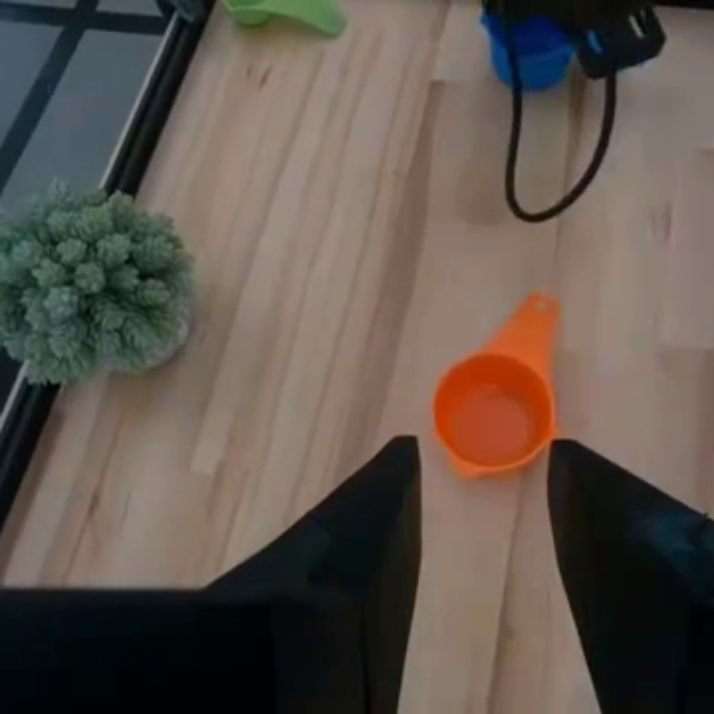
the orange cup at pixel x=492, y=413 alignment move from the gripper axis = right: 1 inch; down: 6 inches
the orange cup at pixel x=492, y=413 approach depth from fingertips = 14 inches
